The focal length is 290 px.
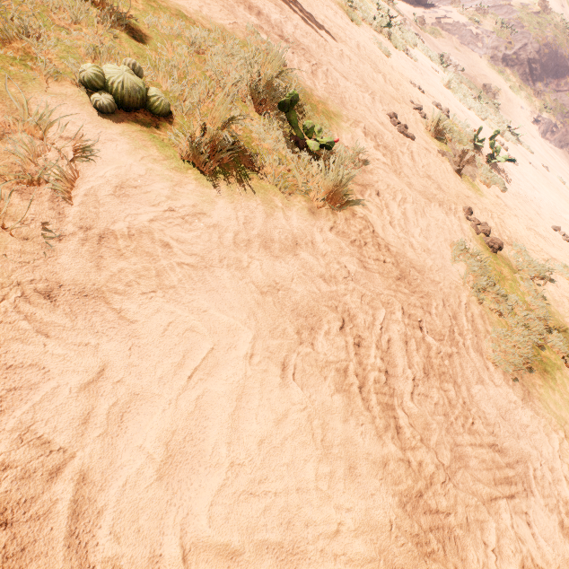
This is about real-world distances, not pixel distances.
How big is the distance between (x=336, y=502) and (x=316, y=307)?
40.7 inches

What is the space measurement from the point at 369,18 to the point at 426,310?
1160cm

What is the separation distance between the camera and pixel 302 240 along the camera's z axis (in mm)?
2201

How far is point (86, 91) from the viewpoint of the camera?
6.15 ft

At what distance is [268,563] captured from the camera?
112 cm

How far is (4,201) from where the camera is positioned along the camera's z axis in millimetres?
1205

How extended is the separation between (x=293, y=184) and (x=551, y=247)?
6613 mm

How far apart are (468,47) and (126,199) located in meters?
31.0

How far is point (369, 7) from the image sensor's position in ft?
37.5

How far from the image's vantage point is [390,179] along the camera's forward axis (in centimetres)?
374

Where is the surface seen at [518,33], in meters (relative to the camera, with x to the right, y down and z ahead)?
(19.52, -20.96, 23.92)

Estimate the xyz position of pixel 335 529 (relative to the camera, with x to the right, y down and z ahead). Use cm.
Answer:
(23, 109, 129)

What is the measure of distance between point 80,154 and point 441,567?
285cm

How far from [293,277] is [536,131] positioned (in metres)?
31.6

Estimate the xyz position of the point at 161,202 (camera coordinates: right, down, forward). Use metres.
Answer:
(-0.73, -0.49, 1.71)

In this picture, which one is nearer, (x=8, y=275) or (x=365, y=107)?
(x=8, y=275)

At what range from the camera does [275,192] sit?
2.31m

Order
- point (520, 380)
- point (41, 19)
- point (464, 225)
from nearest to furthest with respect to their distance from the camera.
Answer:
point (41, 19)
point (520, 380)
point (464, 225)

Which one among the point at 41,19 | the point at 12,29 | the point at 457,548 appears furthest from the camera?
the point at 41,19

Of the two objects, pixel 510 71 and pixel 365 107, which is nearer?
pixel 365 107

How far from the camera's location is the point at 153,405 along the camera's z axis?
1190 millimetres

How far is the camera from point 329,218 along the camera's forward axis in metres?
2.52
